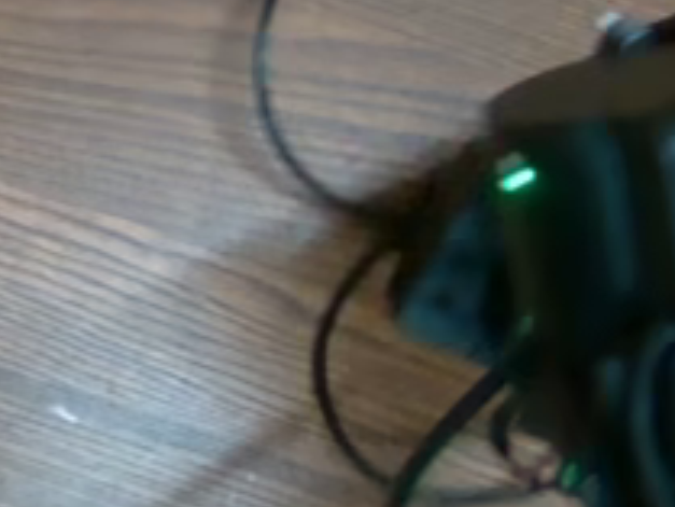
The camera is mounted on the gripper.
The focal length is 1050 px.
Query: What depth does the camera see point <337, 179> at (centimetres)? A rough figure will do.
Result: approx. 46cm
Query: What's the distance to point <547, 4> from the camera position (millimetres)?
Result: approx. 513mm
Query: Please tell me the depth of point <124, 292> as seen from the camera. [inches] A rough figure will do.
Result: approx. 17in
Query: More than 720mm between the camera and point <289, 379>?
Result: no
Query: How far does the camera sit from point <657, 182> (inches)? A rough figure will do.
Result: approx. 10in
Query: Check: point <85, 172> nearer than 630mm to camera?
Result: yes
